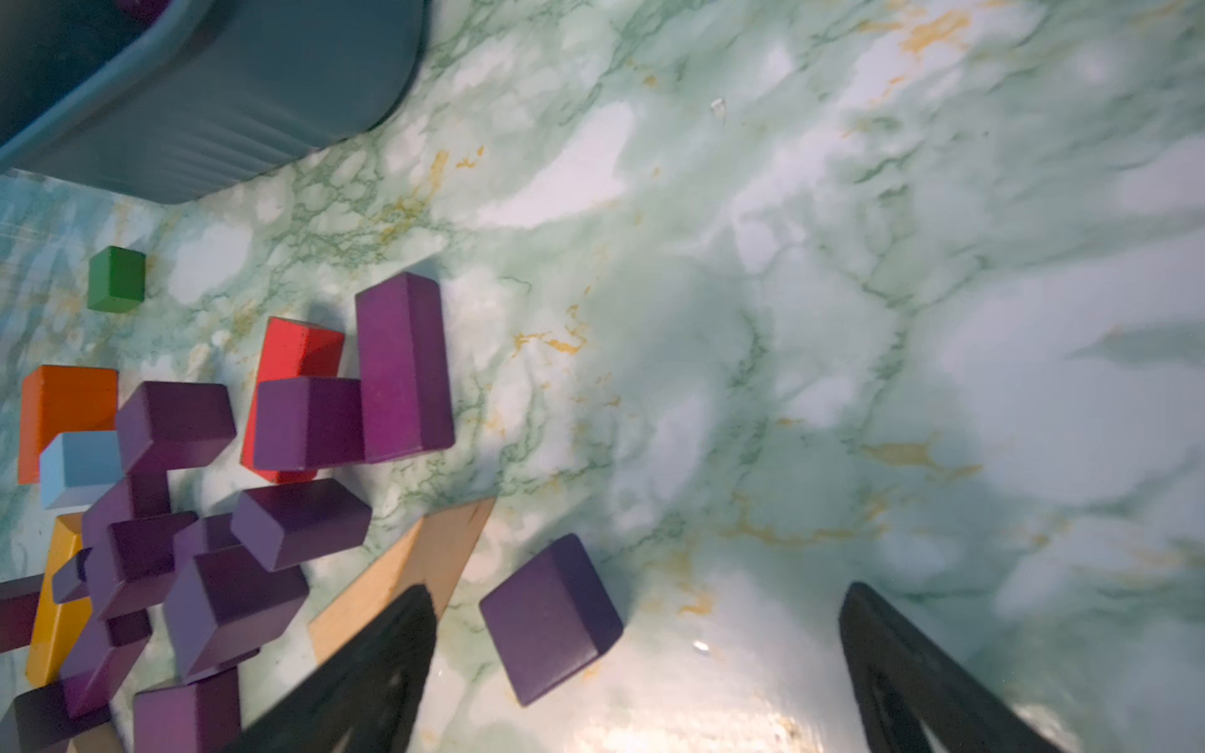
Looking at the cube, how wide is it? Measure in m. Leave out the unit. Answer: 0.034
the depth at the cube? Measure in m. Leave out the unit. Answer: 0.111
